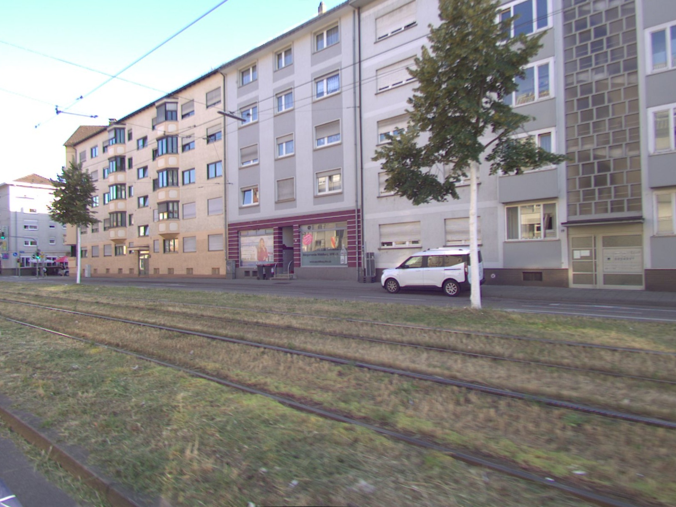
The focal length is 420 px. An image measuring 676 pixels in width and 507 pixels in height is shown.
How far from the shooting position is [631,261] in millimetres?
16273

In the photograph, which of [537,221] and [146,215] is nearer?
[537,221]

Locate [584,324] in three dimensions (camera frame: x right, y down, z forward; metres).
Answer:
(4.86, 1.36, 8.74)

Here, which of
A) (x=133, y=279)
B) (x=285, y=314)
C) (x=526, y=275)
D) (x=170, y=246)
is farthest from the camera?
(x=133, y=279)

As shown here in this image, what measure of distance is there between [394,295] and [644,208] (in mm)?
9373

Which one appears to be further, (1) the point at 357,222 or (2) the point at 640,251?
(1) the point at 357,222

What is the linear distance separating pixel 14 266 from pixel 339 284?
222 ft

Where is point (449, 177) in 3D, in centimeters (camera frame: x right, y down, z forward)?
(274, -183, 1069)

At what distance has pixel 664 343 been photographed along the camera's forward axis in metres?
6.56

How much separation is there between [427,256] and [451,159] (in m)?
7.39

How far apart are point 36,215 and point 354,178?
6850 cm

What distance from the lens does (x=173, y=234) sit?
115 feet

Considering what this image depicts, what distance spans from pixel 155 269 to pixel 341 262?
21.3 metres

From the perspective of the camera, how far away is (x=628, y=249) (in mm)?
16369

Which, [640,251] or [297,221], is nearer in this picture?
[640,251]

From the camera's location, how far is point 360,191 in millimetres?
23812

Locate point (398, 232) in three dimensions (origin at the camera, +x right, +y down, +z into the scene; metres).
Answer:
(3.13, -1.10, 22.46)

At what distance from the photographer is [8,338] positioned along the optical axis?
23.3 ft

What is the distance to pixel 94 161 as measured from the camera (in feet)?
150

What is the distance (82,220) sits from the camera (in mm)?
26247

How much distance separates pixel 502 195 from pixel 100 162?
42960 mm

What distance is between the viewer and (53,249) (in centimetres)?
7017

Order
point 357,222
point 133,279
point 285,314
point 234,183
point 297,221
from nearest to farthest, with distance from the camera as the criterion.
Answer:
1. point 285,314
2. point 357,222
3. point 297,221
4. point 234,183
5. point 133,279
